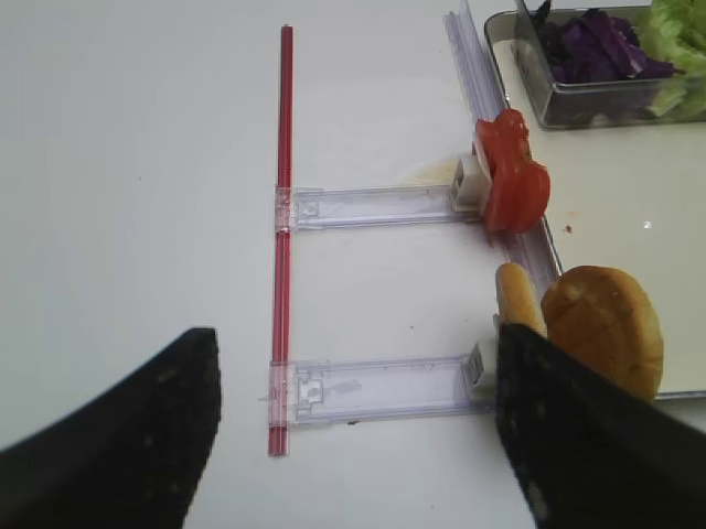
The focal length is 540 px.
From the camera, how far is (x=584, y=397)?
85 mm

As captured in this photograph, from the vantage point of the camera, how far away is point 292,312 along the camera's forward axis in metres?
0.364

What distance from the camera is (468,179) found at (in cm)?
37.6

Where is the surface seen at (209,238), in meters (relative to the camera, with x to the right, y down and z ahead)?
(-0.107, 0.000, 0.398)

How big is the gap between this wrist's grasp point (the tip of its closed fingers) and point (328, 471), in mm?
217

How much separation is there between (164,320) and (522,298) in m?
0.232

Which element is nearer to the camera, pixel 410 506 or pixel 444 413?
pixel 410 506

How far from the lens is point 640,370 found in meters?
0.252

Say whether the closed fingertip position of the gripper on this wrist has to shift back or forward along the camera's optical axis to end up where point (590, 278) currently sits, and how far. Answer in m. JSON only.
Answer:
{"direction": "forward", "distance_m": 0.170}

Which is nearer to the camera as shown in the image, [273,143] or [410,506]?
[410,506]

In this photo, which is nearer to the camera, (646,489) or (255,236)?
(646,489)

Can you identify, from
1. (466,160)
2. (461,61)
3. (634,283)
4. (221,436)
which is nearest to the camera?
(634,283)

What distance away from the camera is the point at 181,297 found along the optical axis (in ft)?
1.217

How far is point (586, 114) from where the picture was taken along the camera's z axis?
1.444 feet

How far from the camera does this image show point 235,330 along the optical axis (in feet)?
1.171

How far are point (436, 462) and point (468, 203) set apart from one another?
0.180m

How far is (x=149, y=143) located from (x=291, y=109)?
4.80 inches

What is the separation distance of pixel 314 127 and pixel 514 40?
0.686 ft

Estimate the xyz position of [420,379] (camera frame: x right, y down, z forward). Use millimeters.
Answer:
(41, 88, 338)

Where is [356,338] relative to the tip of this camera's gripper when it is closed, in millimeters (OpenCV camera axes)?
(0, 38, 232)

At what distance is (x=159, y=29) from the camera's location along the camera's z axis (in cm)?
53.5

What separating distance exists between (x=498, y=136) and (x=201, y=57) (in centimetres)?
29.6

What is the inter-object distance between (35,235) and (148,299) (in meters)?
0.107

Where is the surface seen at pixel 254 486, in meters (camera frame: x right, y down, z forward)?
(-0.056, 0.139, 0.306)

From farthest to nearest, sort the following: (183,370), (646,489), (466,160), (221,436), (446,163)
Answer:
(446,163) > (466,160) > (221,436) > (183,370) > (646,489)

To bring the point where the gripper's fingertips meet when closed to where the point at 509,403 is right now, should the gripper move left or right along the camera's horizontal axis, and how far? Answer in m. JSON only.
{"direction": "right", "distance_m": 0.030}

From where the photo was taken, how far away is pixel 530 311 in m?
0.255
